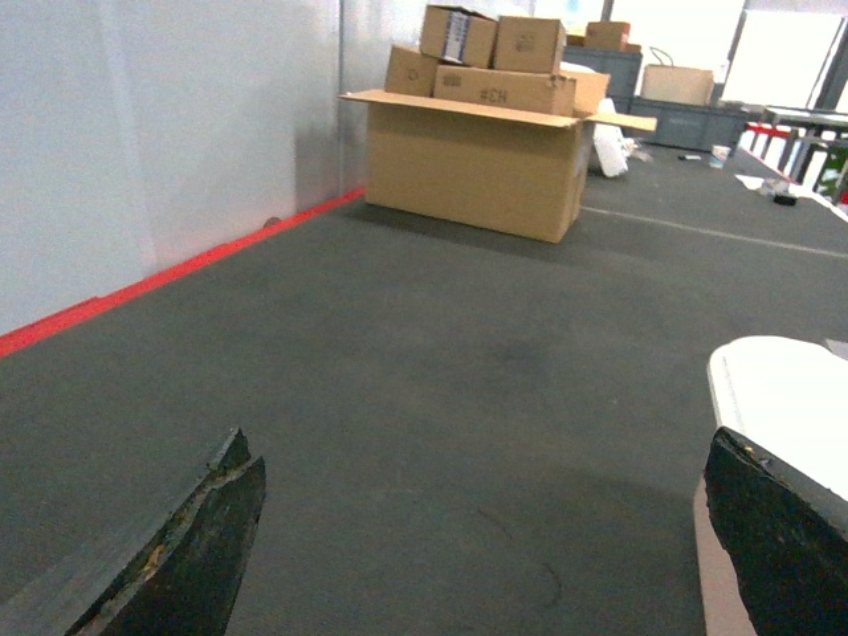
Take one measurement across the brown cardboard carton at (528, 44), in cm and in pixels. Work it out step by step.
Real span ~ 13.7 cm
Edges: (496, 42), (564, 47)
Span in pixels = sqrt((564 - 496)**2 + (47 - 42)**2) = 68 px
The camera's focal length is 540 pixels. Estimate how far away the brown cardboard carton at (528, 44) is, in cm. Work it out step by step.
Distance from the camera = focal length * real span / span in pixels = 540 * 13.7 / 68 = 108.8 cm
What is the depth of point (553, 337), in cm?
74.3
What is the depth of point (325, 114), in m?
1.170
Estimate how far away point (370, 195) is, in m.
1.219
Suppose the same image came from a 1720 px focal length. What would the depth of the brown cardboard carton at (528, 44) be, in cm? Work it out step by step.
Distance from the camera = focal length * real span / span in pixels = 1720 * 13.7 / 68 = 346.5 cm
